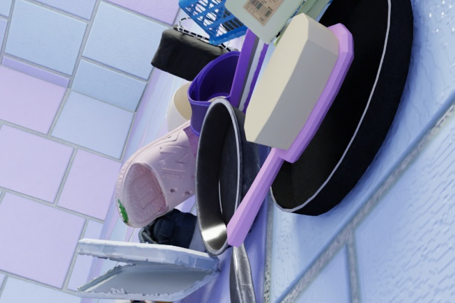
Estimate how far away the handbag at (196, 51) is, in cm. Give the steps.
Edge pixels: (151, 63), (231, 49)
Actual size parallel to the image plane ≈ 14.7 cm
Size in pixels = √((231 − 151)² + (63 − 49)²) = 81 px
Focal length ≈ 640 px
Depth = focal length × actual size ÷ size in pixels = 640 × 14.7 ÷ 81 = 116.1 cm
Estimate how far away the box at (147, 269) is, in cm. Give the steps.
Edge pixels: (78, 252), (218, 264)
Actual size parallel to the image plane ≈ 18.2 cm
Size in pixels = √((218 − 78)² + (264 − 252)²) = 141 px
Depth = focal length × actual size ÷ size in pixels = 640 × 18.2 ÷ 141 = 82.6 cm
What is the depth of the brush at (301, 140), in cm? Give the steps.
Edge pixels: (349, 29), (236, 246)
Actual size parallel to the image plane ≈ 21.8 cm
Size in pixels = √((349 − 236)² + (246 − 29)²) = 245 px
Depth = focal length × actual size ÷ size in pixels = 640 × 21.8 ÷ 245 = 56.9 cm
